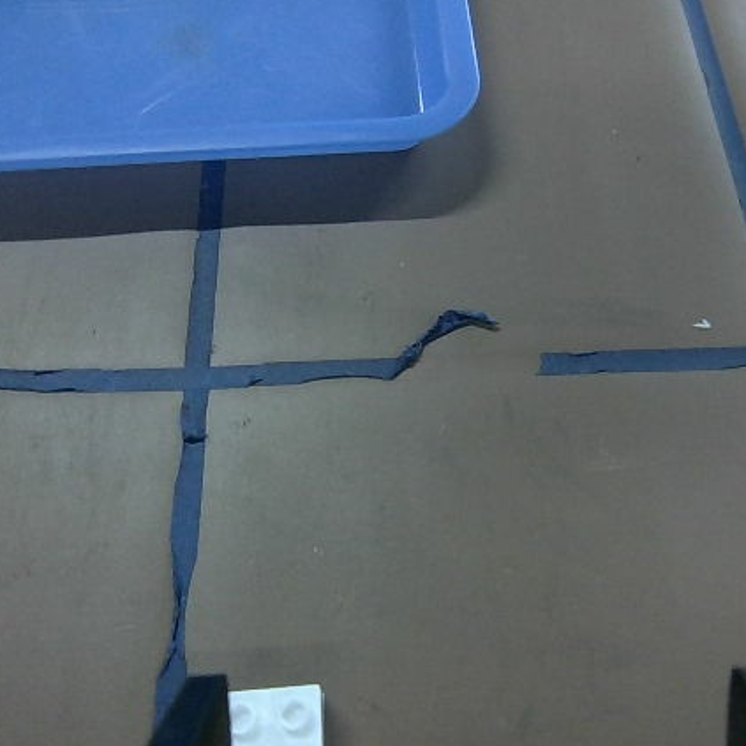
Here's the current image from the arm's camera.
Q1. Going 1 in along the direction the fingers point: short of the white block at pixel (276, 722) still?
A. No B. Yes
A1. B

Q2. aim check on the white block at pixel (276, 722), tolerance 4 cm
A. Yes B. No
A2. B

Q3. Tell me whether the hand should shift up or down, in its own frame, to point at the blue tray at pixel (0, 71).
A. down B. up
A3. B

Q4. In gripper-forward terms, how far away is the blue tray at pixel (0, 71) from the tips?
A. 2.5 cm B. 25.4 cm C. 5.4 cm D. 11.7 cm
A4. B

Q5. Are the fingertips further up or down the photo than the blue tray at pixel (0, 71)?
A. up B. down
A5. B

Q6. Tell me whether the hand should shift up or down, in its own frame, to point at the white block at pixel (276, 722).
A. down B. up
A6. A

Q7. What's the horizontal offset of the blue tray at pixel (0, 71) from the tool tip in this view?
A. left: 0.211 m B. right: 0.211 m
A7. A

